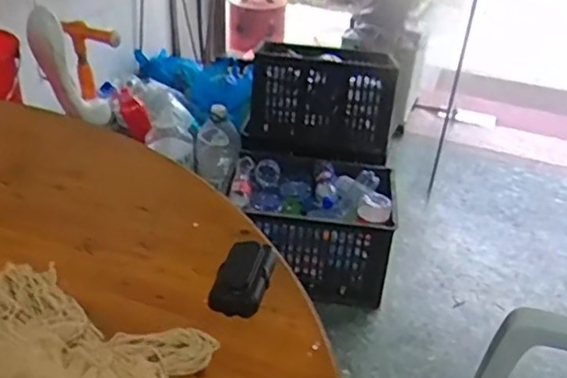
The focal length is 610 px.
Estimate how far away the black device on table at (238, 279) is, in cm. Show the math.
Edges: (258, 241), (228, 316)
Actual span ≈ 8.6 cm
Span in the image = sqrt((258 - 228)^2 + (316 - 241)^2) = 81 px
Distance = focal length * actual span / span in the image = 610 * 8.6 / 81 = 64.8 cm
